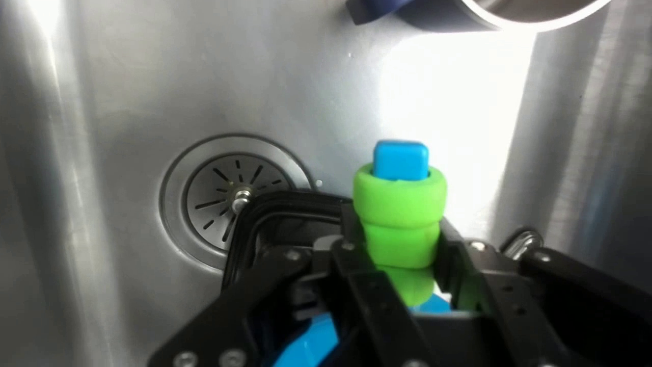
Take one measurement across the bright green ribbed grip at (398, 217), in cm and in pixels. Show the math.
Real size: about 3.3 cm
Edge pixels: (396, 267), (400, 180)
Size in the image = sqrt((400 - 396)^2 + (267 - 180)^2) = 87 px
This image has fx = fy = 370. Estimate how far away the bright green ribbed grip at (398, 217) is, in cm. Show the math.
Distance = focal length * real size / size in the image = 370 * 3.3 / 87 = 14.0 cm
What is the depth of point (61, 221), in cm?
26.3
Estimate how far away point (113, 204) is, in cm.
26.9
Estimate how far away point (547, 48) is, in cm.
24.7
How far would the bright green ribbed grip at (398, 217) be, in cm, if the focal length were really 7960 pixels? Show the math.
Distance = focal length * real size / size in the image = 7960 * 3.3 / 87 = 301.9 cm
